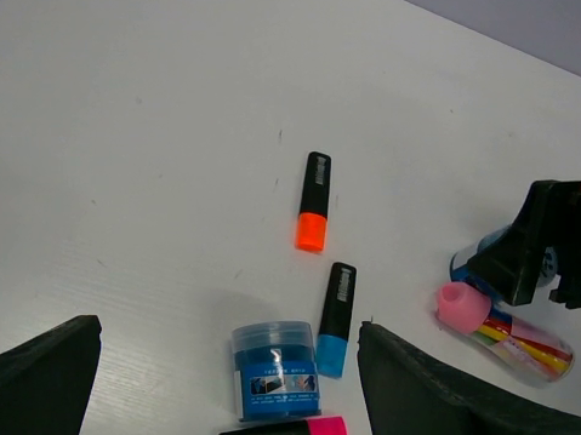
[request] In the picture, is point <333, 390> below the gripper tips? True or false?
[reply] True.
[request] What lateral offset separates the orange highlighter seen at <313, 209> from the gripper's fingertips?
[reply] Maybe 7cm to the right.
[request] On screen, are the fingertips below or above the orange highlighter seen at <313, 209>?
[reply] In the picture, the fingertips are below the orange highlighter seen at <313, 209>.
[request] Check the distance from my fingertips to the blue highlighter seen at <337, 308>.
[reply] 29cm away.
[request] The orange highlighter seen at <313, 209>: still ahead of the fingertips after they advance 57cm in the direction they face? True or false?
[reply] false
